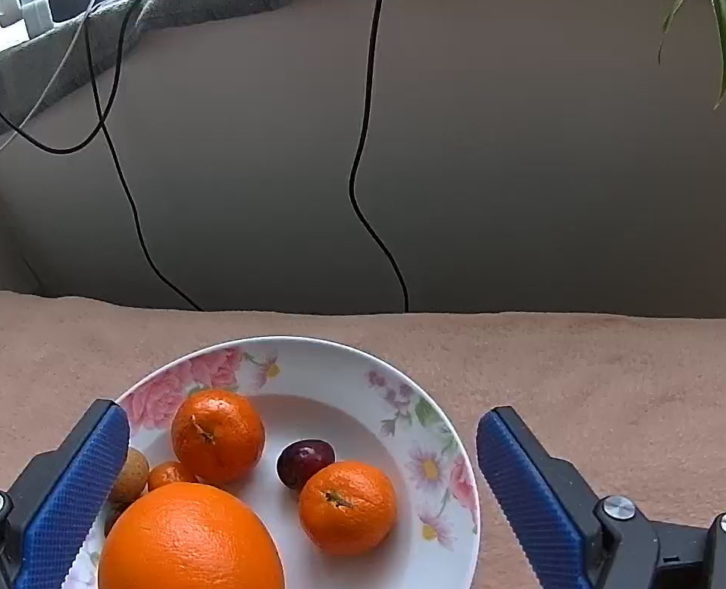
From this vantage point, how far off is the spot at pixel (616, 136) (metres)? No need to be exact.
0.30
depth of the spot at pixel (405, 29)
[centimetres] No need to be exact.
28
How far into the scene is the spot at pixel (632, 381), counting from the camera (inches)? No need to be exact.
8
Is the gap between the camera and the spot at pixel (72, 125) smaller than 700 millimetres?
yes
